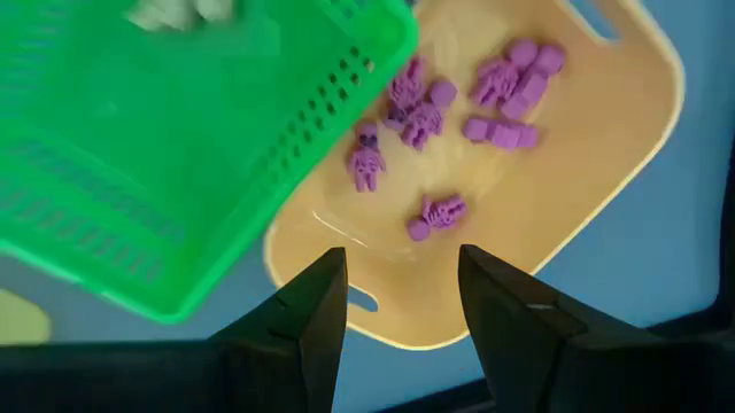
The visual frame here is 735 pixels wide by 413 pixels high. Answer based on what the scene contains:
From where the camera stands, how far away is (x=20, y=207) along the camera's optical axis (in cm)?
14.1

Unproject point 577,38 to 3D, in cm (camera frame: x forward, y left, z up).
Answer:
(14.9, -8.5, 6.6)

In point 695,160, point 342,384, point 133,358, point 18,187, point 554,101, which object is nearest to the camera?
point 133,358

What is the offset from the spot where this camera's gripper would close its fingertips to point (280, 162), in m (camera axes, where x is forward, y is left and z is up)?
(0.043, 0.045, 0.036)

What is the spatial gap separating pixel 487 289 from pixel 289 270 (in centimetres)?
9.0

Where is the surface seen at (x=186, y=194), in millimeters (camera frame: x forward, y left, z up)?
(185, 88, 5)

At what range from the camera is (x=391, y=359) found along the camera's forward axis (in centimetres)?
25.5

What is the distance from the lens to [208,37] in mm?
156

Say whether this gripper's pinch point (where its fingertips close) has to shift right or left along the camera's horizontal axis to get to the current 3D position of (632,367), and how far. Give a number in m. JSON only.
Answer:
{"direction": "right", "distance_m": 0.023}

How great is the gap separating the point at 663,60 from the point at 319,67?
12.8cm

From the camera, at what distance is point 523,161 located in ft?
0.621

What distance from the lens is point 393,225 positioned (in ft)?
0.670

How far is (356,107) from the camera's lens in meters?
0.123

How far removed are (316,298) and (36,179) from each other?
0.150m

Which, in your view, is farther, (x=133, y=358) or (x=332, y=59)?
(x=332, y=59)

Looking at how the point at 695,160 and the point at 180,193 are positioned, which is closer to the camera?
the point at 180,193

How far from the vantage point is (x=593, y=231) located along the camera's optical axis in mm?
226

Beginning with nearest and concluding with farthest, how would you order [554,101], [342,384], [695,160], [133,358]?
1. [133,358]
2. [554,101]
3. [695,160]
4. [342,384]

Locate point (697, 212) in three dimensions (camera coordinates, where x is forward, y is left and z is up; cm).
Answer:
(22.8, -20.4, -0.5)

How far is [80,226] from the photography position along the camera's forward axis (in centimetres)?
15.2

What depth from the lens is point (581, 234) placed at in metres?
0.226

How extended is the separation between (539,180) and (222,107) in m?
0.151

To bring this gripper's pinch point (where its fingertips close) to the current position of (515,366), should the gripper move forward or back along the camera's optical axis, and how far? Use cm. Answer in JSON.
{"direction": "back", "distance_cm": 3.4}

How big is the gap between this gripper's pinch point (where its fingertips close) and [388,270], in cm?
9.8

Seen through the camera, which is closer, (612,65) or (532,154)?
(612,65)

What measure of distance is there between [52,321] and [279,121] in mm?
179

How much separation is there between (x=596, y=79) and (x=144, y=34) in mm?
189
